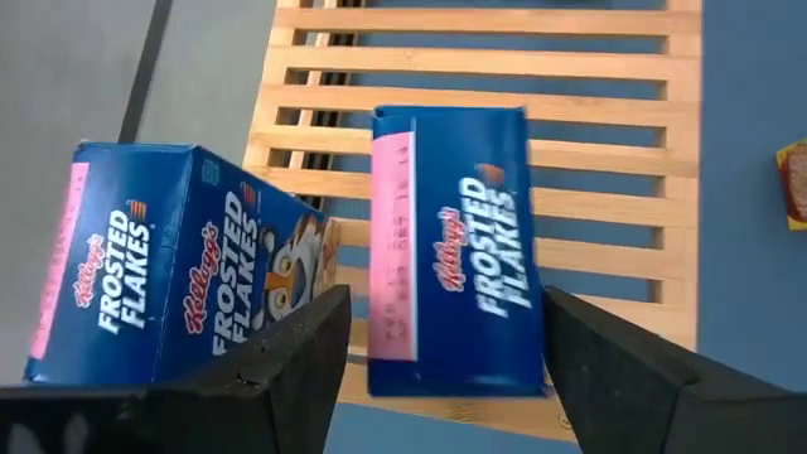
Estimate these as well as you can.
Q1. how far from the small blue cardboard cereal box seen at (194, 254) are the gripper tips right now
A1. around 7.3 cm

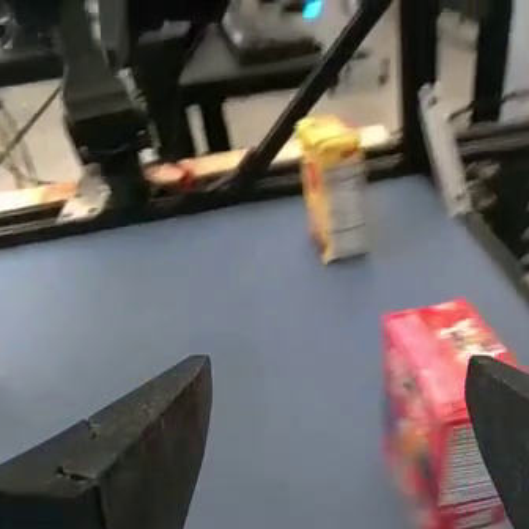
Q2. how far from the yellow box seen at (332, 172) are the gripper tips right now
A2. around 35.9 cm

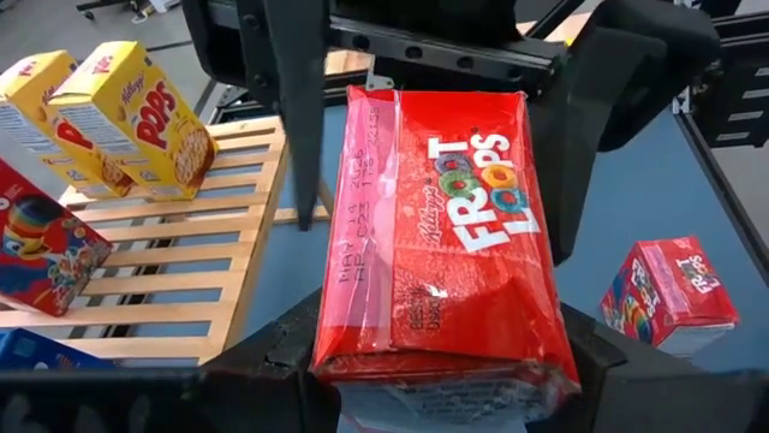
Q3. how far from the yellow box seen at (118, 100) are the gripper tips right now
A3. around 30.5 cm

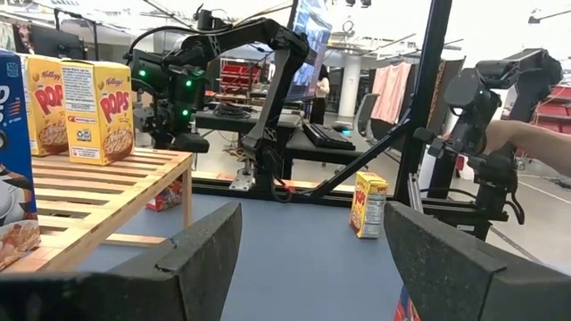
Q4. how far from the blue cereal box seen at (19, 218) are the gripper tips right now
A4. around 18.5 cm

